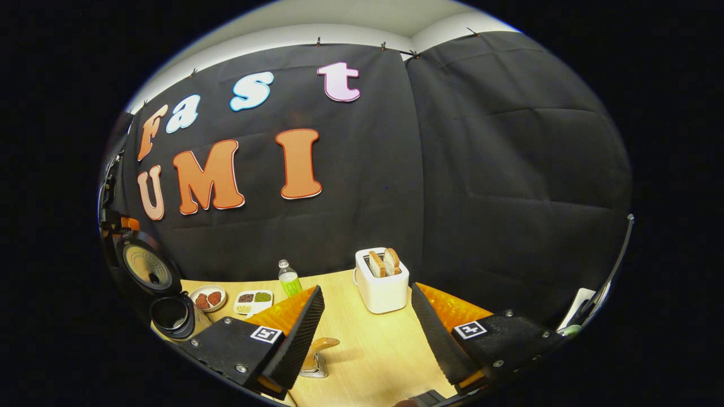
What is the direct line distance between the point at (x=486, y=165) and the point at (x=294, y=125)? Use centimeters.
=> 74.6
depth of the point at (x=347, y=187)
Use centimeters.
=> 73.1
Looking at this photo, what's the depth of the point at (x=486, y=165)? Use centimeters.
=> 53.2
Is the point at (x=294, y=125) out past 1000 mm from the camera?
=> nope
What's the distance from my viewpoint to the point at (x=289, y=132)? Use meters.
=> 0.604
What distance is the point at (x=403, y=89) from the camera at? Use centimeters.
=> 71.5
